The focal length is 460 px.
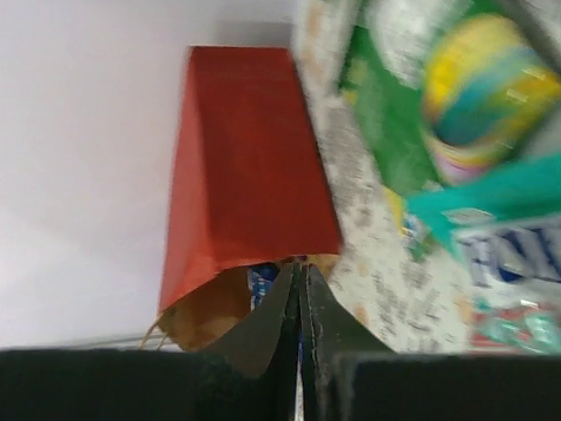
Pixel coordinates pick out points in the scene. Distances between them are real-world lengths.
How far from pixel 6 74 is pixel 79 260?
1.282 ft

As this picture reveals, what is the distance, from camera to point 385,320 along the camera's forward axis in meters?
0.338

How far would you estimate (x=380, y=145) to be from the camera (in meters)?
0.276

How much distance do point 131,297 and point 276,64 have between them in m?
0.664

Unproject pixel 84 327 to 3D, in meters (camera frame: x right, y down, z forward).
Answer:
(-0.436, 0.260, 1.041)

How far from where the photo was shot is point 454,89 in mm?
201

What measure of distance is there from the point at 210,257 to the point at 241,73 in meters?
0.210

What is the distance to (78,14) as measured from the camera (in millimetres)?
512

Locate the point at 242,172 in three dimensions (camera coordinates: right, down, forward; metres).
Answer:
(-0.035, -0.035, 0.434)

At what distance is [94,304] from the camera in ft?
3.211

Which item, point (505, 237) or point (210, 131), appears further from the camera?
point (210, 131)

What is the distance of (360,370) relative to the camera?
0.106 feet

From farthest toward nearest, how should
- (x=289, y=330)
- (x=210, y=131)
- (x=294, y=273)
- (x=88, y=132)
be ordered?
(x=88, y=132), (x=210, y=131), (x=294, y=273), (x=289, y=330)

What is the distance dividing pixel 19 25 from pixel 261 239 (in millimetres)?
365

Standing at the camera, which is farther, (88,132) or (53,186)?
(53,186)

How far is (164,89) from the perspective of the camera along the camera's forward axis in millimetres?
606

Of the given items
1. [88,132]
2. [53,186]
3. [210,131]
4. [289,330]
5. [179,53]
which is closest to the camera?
[289,330]

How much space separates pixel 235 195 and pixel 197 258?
2.62 inches

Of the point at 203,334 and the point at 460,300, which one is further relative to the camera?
the point at 203,334

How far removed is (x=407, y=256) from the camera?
0.983ft

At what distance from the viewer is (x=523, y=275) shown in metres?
0.157

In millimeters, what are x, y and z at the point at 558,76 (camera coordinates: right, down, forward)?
(103, -50, 166)

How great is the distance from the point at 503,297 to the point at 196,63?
41.4cm
